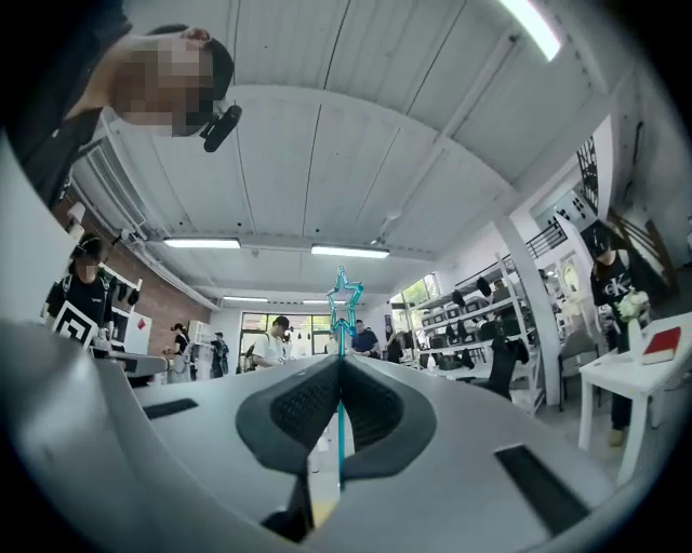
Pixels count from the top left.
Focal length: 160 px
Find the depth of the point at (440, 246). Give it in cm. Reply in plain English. Relative to the camera, the point at (440, 246) sits at a depth of 297.3 centimetres.
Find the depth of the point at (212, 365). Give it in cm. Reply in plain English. Relative to the camera, the point at (212, 365) sits at a depth of 365.0 centimetres.
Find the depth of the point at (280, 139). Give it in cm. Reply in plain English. Relative to the camera, the point at (280, 139) sits at a depth of 120.1 centimetres.
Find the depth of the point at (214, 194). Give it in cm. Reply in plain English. Relative to the camera, the point at (214, 194) sits at a depth of 158.5 centimetres.
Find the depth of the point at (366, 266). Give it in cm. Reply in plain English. Relative to the camera, the point at (366, 266) sits at a depth of 352.5 centimetres.
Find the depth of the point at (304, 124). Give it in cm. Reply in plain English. Relative to the camera, the point at (304, 124) sits at a depth of 110.8 centimetres.
